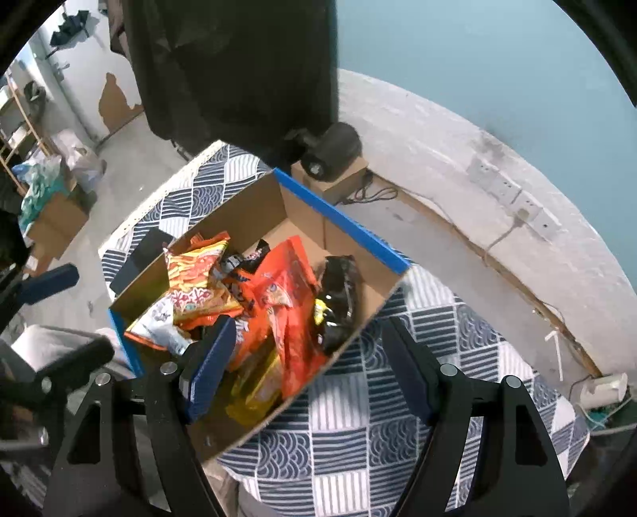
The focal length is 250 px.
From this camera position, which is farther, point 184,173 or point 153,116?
point 153,116

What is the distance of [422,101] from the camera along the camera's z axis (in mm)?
538

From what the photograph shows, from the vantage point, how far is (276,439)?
0.806 feet

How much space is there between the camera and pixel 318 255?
1.245 feet

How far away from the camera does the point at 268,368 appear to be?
0.821 feet

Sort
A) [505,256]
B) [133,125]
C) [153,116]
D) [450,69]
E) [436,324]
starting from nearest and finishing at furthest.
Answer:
[436,324] < [450,69] < [153,116] < [505,256] < [133,125]

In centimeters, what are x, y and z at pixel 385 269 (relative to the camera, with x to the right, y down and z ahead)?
(8.8, 1.4, 27.6)

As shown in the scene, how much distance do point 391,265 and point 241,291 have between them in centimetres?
16.7

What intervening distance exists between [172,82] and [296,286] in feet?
1.77

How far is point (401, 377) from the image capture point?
0.274 ft

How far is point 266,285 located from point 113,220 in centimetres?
128.1

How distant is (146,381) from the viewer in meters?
0.06

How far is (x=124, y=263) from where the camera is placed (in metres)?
0.39

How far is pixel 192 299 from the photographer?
216 millimetres

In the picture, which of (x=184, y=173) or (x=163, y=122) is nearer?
(x=184, y=173)

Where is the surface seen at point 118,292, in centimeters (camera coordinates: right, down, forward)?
(-35.4, 6.6, 35.2)

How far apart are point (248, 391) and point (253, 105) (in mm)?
646

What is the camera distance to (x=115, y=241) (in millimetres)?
410

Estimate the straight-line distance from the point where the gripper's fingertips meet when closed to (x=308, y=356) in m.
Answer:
0.12

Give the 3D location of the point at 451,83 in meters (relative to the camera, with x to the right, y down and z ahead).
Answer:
(0.364, -0.444, 0.431)

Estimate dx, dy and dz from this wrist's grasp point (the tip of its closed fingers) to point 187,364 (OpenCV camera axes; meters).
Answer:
(-0.045, 0.002, -0.055)

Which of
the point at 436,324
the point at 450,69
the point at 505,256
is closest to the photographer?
the point at 436,324

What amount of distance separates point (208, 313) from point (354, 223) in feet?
0.60

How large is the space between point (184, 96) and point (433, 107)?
0.65 meters

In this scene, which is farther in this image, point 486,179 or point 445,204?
point 445,204

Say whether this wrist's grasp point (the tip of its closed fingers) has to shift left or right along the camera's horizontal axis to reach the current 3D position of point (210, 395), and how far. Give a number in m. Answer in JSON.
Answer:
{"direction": "left", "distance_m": 0.037}

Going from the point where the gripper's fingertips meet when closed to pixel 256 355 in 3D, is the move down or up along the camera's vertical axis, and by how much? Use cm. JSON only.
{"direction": "down", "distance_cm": 7.3}
